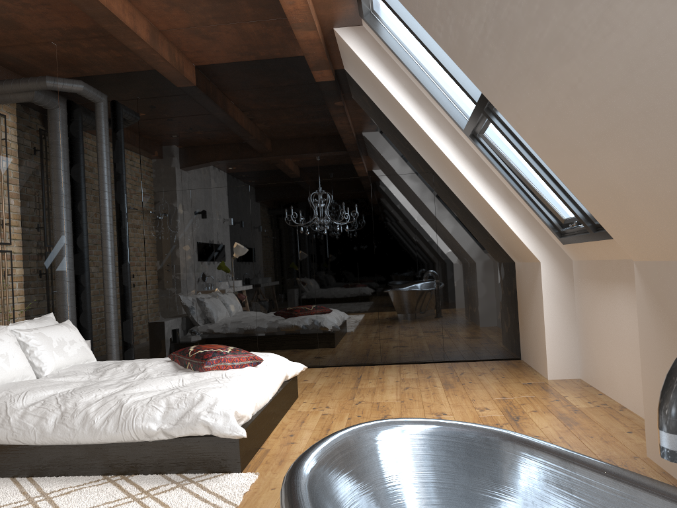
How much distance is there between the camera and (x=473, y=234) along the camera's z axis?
6138 mm

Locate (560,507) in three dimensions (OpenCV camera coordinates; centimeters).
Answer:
(54, 61, 141)

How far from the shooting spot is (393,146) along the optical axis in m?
6.24

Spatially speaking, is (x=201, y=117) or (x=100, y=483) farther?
(x=201, y=117)

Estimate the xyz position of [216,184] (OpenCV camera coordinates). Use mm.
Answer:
(-1337, -765, 6427)

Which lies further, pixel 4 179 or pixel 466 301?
pixel 466 301

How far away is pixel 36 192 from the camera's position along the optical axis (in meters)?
5.23

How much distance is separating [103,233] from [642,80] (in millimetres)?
5680

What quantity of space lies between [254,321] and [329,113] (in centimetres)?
239

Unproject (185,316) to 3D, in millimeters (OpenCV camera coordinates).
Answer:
(-1680, 686, 6437)

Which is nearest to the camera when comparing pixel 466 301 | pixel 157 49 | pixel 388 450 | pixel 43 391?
pixel 388 450

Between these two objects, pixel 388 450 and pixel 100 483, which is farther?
pixel 100 483

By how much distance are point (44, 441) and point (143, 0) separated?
357 cm

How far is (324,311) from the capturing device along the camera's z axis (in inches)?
247

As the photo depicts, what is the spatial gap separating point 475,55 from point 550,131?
1.68 ft

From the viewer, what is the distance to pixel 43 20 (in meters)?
5.14

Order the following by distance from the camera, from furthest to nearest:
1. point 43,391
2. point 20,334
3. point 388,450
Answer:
point 20,334 → point 43,391 → point 388,450

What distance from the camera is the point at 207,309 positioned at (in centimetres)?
641

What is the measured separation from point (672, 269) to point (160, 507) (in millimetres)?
2536

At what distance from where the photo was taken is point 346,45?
208 inches

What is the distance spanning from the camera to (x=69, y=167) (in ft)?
21.7

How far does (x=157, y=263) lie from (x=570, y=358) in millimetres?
4323

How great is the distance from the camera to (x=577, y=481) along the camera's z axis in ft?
4.59
